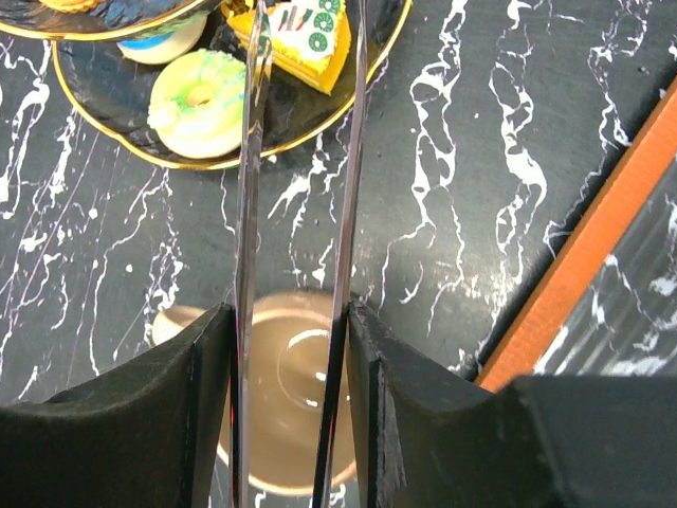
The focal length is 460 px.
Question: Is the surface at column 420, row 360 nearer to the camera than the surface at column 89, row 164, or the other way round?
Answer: the surface at column 420, row 360

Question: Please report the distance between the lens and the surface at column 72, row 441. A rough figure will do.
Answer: 2 inches

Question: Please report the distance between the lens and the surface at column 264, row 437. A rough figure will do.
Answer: 10 inches

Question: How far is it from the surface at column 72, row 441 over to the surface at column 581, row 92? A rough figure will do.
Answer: 12 inches

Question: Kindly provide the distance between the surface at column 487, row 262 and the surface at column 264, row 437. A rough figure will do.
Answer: 7 inches

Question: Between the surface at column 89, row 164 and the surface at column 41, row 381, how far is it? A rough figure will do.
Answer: 6 inches

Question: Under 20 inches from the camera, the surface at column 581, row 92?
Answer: yes

